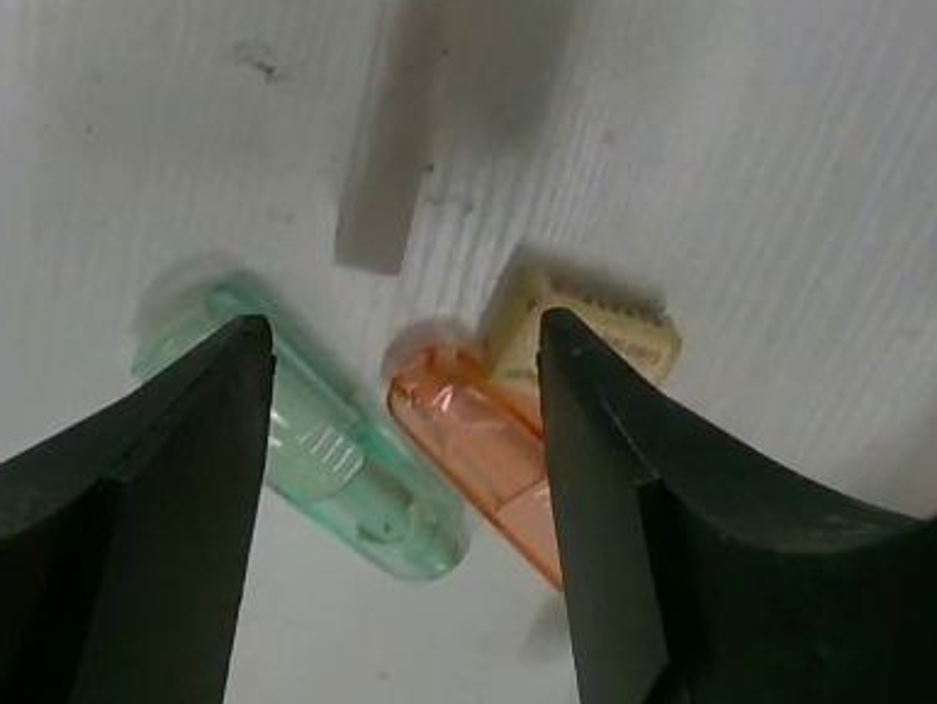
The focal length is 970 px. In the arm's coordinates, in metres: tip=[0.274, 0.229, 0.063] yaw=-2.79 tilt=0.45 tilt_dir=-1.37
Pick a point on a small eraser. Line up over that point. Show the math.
Small eraser: at (393, 140)
Spot straight below the gripper: (396, 228)
Gap right in the image ~ -0.001 m
Gap up in the image ~ 0.018 m
Image right, in the arm's axes = (cos(yaw), sin(yaw)) = (cos(-2.79), sin(-2.79)) = (-0.939, -0.344)
Image up, in the arm's axes = (-sin(yaw), cos(yaw)) = (0.344, -0.939)
Move = gap right * image right + gap up * image up = -0.001 * (-0.939, -0.344) + 0.018 * (0.344, -0.939) = (0.007, -0.017) m
Goal = tip + move = (0.274, 0.229) + (0.007, -0.017) = (0.281, 0.212) m
Distance to move = sqrt(0.007**2 + (-0.017)**2) = 0.018 m
Lined up to begin with (within 0.02 m)? 0.018 < 0.02, so yes
